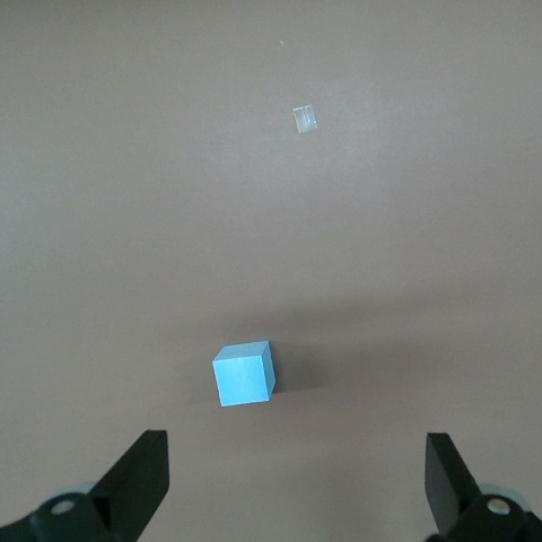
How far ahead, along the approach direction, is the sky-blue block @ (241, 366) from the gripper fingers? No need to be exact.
14 inches
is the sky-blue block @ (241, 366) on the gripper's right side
nope
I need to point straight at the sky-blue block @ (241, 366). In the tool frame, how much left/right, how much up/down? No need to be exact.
left by 4 inches / down by 3 inches
